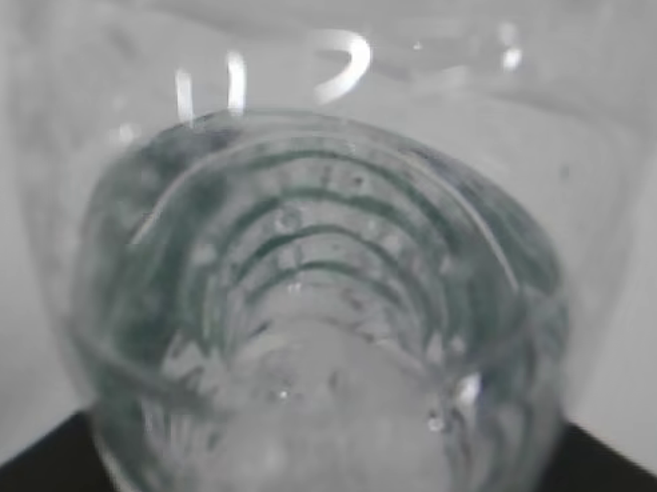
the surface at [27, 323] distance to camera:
0.261 meters
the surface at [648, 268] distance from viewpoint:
0.333 meters
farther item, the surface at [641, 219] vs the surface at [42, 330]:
the surface at [641, 219]
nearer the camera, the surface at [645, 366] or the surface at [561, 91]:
the surface at [645, 366]
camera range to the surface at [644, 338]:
0.296 meters
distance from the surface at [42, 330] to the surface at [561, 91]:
0.331 meters
